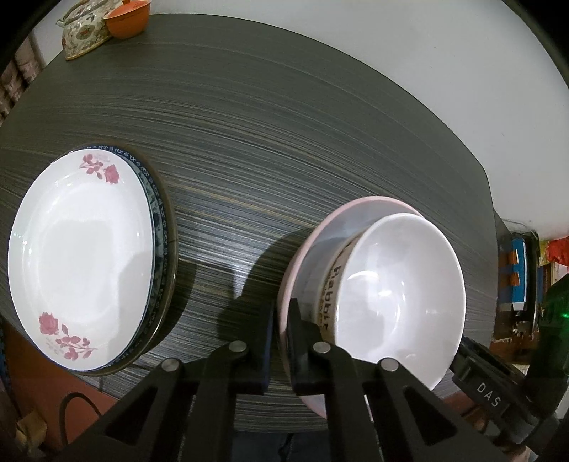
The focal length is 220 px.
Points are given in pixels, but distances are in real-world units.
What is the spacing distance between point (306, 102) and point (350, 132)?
0.074 metres

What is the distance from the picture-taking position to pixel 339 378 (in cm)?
6.3

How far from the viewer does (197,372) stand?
6.7 centimetres

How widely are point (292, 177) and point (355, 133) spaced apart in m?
0.128

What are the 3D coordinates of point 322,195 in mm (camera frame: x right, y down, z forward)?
(45, -59, 256)

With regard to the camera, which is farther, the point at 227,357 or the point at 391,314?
the point at 391,314

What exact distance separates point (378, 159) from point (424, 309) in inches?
8.78

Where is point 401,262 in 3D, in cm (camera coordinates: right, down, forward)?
(9.3, 1.3, 15.9)

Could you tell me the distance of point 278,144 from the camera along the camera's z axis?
24.3cm

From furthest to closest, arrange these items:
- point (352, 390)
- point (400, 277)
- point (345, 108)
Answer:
point (345, 108), point (400, 277), point (352, 390)

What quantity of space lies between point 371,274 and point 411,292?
0.044m

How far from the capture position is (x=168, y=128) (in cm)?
20.4

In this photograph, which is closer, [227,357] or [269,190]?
[227,357]

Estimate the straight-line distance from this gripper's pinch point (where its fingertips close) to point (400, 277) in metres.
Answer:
0.103

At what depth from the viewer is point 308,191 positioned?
0.251m

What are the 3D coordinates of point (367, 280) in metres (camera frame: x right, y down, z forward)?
(0.066, 0.028, 0.166)

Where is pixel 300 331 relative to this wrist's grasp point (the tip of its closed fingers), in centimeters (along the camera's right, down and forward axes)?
(0.7, 0.4, -3.6)

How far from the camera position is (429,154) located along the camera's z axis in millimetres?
329

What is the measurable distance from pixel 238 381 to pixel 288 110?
290 millimetres

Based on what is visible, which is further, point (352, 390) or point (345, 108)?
point (345, 108)

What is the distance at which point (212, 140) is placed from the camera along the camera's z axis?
0.724ft

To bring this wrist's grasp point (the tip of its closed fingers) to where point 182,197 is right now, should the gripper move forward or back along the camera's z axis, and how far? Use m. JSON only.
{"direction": "forward", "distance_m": 0.077}

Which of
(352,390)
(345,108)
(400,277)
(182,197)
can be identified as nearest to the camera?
(352,390)

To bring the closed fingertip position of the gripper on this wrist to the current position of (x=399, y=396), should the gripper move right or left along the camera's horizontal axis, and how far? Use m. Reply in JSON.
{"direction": "right", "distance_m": 0.036}

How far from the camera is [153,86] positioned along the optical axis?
0.642ft

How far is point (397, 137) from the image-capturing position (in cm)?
30.3

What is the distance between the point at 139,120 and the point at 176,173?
0.098m
